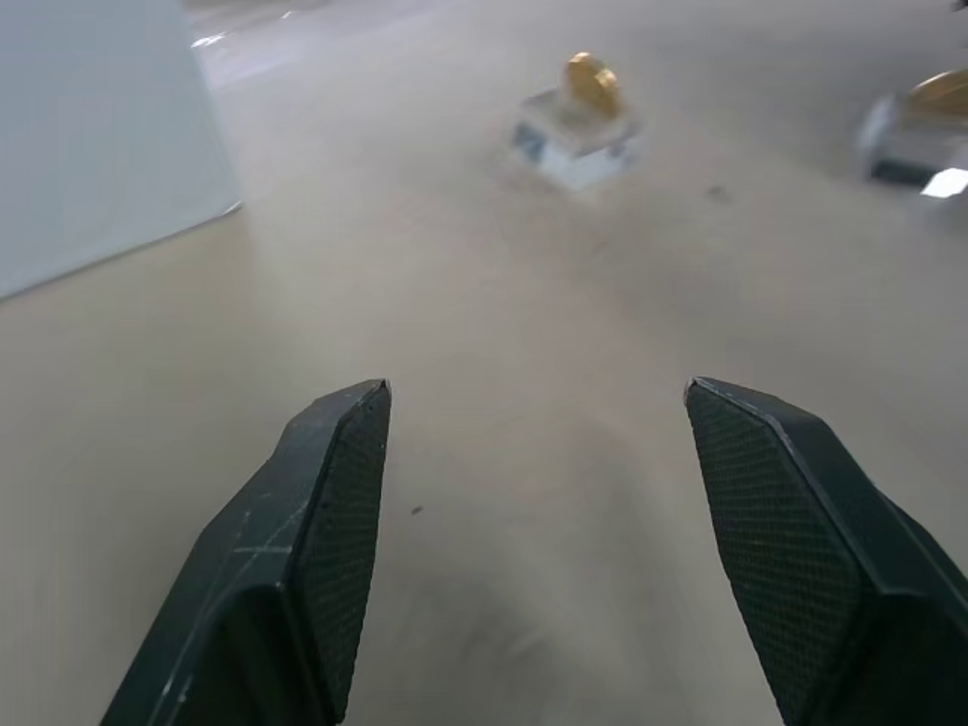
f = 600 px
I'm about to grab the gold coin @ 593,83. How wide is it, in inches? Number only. 0.5
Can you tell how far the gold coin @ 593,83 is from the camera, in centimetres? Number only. 19.4
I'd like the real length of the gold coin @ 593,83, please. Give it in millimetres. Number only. 22
